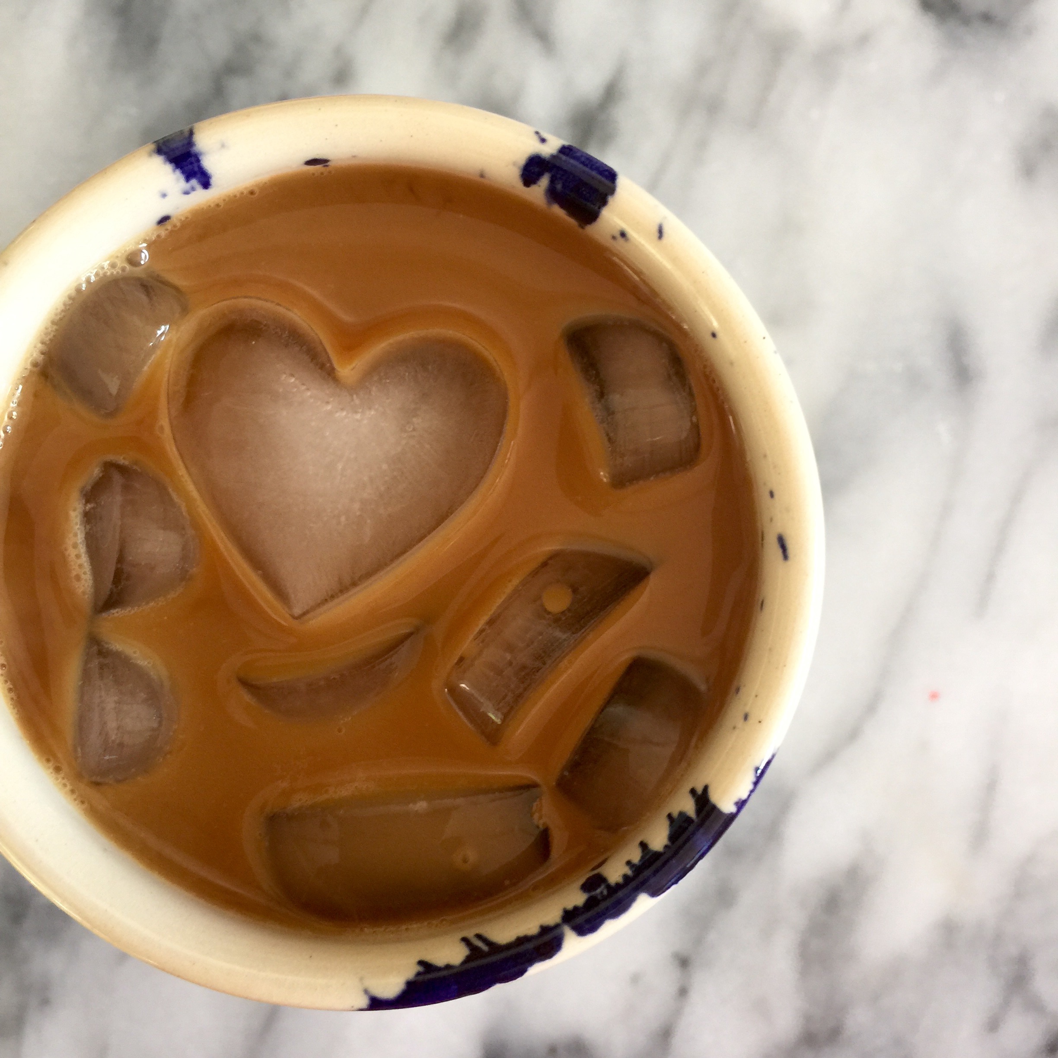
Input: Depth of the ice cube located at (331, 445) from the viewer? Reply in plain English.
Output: Approximately 6.0 inches.
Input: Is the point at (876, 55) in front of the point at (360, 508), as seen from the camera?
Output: No.
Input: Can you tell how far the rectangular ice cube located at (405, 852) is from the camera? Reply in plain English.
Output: Estimated at 6.0 inches.
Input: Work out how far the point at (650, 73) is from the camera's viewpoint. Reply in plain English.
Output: It's roughly 6.9 inches from the lens.
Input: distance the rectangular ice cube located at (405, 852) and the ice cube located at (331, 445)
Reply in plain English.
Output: About 1.7 inches, straight-line.
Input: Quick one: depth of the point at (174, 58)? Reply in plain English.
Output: 6.8 inches.
